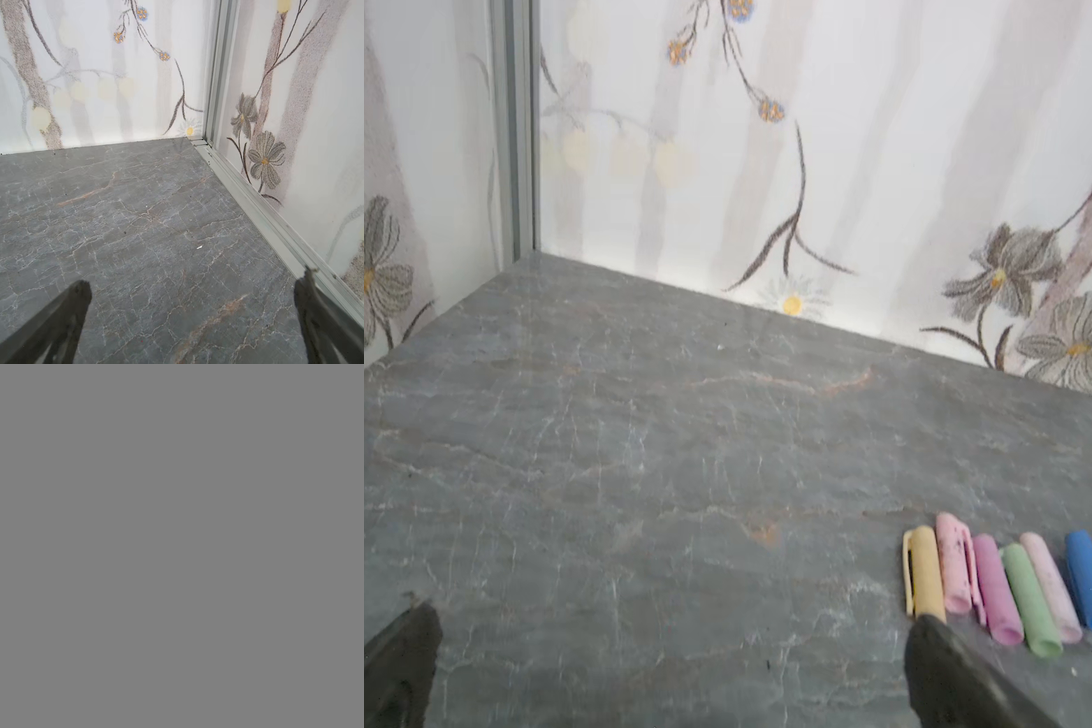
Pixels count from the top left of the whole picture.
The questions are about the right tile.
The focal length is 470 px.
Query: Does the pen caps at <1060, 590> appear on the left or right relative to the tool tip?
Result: Going by the photo, right.
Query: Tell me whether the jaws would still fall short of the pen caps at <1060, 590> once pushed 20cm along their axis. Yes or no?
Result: no
